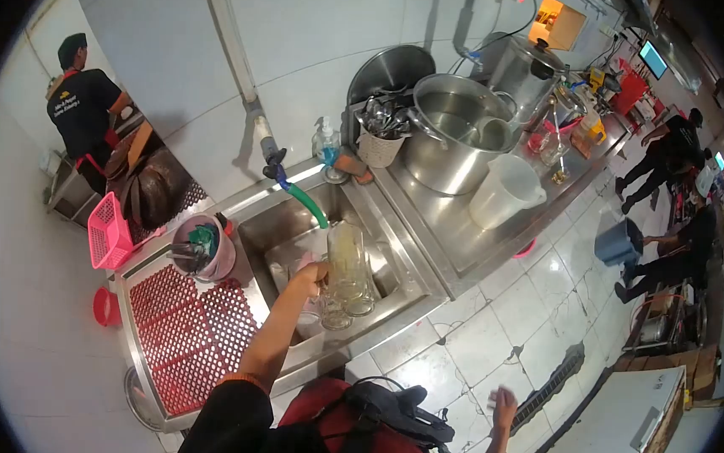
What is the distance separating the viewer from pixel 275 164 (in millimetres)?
430

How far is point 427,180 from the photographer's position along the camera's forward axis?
31.83 inches

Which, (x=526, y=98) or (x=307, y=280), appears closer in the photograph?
(x=307, y=280)

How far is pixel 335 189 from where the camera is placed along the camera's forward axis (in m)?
0.828

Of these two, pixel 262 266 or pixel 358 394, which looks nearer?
pixel 358 394

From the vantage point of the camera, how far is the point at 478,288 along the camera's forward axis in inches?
60.02

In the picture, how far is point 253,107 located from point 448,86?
1.841ft

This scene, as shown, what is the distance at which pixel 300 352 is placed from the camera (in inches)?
23.51

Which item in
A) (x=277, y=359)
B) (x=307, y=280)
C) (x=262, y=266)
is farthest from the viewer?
(x=262, y=266)

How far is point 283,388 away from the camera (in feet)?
1.806

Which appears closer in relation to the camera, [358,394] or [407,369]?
[358,394]

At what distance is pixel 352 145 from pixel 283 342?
63.4cm

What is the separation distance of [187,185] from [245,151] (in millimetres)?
331

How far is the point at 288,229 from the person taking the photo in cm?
99.7

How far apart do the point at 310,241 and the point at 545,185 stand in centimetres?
100.5

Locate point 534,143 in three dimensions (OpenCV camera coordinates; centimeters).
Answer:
(74.2, -36.6, 89.9)

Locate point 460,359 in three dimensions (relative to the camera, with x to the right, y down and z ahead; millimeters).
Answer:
(600, 801, 1350)

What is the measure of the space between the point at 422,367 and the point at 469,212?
105.9 centimetres

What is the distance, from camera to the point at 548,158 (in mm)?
871

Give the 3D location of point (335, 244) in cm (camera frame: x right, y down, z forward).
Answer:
(-6.0, 4.2, 59.5)

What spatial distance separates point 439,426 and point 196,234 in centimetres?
77.5

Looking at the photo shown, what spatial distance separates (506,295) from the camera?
59.71 inches

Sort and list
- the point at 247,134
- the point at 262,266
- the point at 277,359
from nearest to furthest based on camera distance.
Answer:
the point at 277,359 < the point at 247,134 < the point at 262,266
